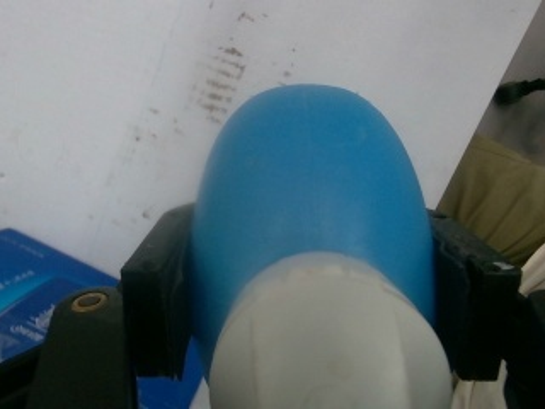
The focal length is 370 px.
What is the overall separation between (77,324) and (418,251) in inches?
2.85

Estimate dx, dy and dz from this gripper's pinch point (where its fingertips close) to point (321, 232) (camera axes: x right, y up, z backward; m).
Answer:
(0.002, 0.002, 0.037)

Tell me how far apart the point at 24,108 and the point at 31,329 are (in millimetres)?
228

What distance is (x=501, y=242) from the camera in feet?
1.59

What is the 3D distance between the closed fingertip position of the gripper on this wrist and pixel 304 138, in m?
0.03

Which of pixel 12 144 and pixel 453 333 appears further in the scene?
pixel 12 144

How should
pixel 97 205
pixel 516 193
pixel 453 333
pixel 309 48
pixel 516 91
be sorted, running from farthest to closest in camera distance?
pixel 516 91 → pixel 516 193 → pixel 97 205 → pixel 309 48 → pixel 453 333

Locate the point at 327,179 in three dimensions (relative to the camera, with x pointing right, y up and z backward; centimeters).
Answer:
(1.2, 0.5, -8.3)

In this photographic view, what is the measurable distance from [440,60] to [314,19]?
0.405 ft

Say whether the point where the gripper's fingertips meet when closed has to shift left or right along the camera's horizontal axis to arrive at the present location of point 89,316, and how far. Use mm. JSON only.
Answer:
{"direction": "left", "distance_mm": 40}

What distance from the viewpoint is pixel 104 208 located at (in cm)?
37.3

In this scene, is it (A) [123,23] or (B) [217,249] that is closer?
(B) [217,249]

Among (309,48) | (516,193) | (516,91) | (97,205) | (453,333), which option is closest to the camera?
(453,333)

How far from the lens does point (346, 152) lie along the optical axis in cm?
8.7

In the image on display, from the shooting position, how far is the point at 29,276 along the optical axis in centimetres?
31.3

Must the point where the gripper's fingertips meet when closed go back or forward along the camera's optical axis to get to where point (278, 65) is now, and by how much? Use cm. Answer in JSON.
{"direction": "forward", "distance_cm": 23.6}

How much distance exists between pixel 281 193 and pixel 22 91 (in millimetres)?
393

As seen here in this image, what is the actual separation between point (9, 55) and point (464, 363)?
45.0 centimetres

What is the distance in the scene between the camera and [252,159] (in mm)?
88

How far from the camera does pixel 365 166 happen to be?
87 mm

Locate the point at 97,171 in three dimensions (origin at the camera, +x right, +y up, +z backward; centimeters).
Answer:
(-17.6, 3.3, -36.9)

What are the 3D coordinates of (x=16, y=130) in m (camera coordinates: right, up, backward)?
(-0.260, 0.075, -0.367)

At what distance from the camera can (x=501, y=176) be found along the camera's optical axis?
0.47 m

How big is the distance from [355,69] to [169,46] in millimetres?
178

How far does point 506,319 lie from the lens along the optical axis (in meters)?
0.07

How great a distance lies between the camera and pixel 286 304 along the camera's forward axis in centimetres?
6.0

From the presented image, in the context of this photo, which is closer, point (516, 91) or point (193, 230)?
point (193, 230)
